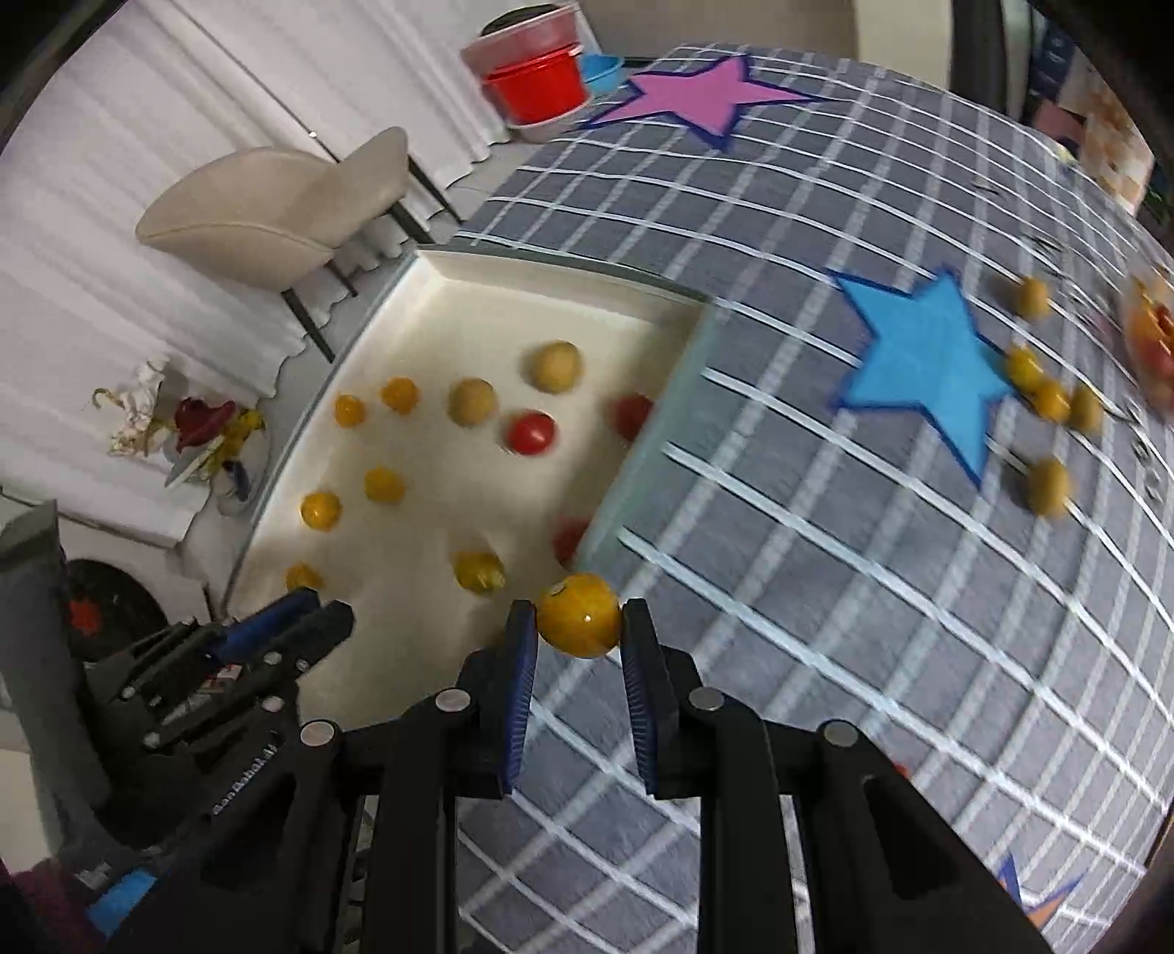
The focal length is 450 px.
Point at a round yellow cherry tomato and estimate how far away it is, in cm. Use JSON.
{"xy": [579, 616], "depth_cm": 11.1}
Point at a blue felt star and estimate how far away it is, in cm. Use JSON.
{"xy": [924, 367], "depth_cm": 16.3}
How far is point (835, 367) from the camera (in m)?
0.181
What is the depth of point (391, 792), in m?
0.051
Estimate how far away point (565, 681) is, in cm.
18.6
